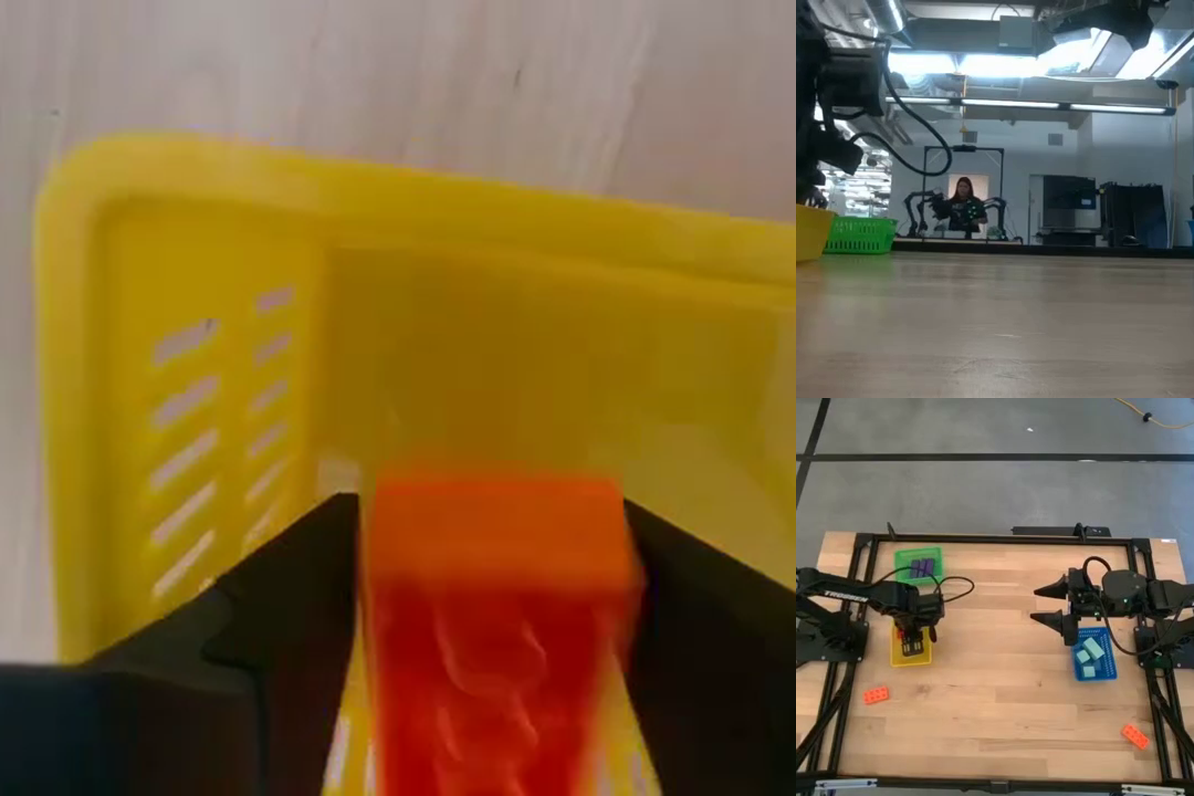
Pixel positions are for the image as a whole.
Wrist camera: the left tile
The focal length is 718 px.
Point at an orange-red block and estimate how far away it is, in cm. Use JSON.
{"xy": [496, 582], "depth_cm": 8.2}
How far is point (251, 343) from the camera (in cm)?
11.3
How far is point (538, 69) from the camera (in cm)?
10.5
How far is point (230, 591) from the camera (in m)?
0.07
